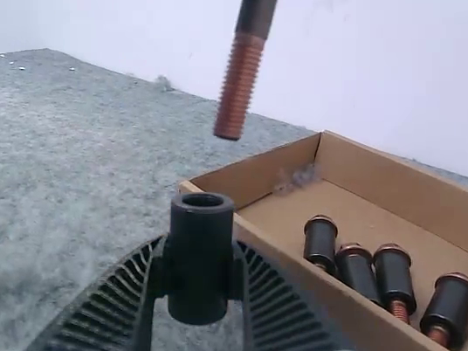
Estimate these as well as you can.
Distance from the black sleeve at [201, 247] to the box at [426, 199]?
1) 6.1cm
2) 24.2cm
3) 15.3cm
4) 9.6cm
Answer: 2
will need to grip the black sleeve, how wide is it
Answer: 2.1cm.
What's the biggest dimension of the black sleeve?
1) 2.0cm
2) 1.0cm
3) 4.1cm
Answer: 3
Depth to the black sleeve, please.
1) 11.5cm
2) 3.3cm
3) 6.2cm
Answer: 1
